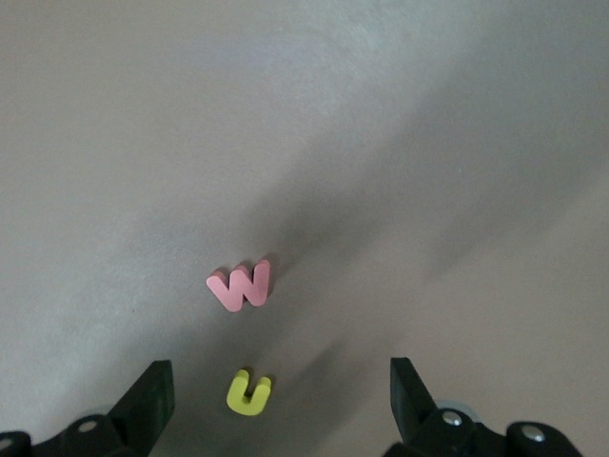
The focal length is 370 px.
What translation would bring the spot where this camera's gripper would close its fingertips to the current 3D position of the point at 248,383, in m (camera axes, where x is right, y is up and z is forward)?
(-0.025, -0.035, 0.064)

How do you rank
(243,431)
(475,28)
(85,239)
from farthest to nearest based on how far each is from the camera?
1. (243,431)
2. (85,239)
3. (475,28)

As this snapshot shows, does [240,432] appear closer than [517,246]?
No

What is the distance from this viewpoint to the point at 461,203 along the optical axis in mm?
205

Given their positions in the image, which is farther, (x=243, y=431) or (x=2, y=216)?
(x=243, y=431)

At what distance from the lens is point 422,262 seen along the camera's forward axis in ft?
0.696

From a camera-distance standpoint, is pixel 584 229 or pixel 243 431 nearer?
pixel 584 229

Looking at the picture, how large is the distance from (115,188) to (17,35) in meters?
0.087

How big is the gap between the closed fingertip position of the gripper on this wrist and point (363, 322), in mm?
72

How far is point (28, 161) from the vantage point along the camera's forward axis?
19.7 cm

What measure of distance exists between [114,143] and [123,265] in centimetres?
6.8

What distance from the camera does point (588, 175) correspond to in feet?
0.665

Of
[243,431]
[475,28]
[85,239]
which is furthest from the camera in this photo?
[243,431]

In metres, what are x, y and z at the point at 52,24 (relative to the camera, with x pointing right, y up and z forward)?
(-0.127, 0.103, 0.183)

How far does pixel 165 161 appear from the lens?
198 millimetres

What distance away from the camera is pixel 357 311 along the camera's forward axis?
21.8 centimetres

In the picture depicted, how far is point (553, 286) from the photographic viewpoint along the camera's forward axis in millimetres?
217

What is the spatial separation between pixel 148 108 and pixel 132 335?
13.2 centimetres

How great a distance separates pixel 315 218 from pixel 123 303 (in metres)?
0.123

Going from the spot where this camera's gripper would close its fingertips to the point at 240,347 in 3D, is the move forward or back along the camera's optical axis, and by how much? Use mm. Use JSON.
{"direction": "forward", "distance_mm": 59}

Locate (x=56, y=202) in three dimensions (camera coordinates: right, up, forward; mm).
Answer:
(-138, 15, 202)

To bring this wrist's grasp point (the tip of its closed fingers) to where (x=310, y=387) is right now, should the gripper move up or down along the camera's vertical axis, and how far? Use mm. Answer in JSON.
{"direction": "down", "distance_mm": 38}

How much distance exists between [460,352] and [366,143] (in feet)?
0.458

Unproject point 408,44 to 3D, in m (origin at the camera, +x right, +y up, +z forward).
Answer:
(0.052, 0.095, 0.187)

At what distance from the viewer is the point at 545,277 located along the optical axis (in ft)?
0.706

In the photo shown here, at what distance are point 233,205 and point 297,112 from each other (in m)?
0.060

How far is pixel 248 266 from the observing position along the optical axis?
0.211 meters
